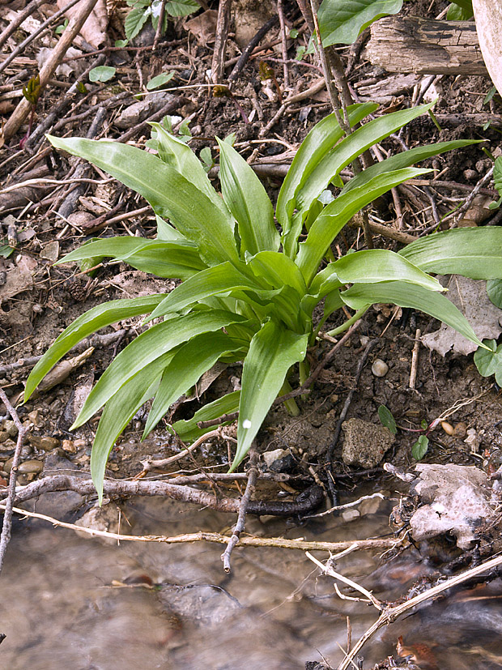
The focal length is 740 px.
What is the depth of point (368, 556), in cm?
56.0
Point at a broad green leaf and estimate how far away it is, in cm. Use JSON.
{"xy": [163, 194], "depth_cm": 58.1}
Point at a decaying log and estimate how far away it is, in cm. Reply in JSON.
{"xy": [426, 47], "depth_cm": 62.5}
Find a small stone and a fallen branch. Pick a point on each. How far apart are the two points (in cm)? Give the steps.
Small stone: pixel (364, 442), depth ≈ 62.4 cm
Fallen branch: pixel (174, 493), depth ≈ 60.8 cm
Difference in the image plane ≈ 16.4 cm
Depth difference = 62.4 − 60.8 = 1.6 cm
Straight-line distance = √(difference in the image plane² + depth difference²) = √(16.4² + 1.6²) = 16.5 cm
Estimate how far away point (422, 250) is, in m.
0.577
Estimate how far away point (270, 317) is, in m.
0.592
